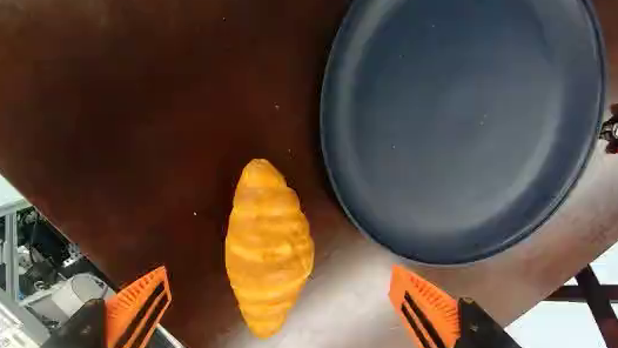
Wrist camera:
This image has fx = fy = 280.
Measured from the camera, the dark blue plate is 23 cm away.
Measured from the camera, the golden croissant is 20 cm away.
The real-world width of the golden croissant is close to 7 cm.
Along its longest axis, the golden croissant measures 14 cm.
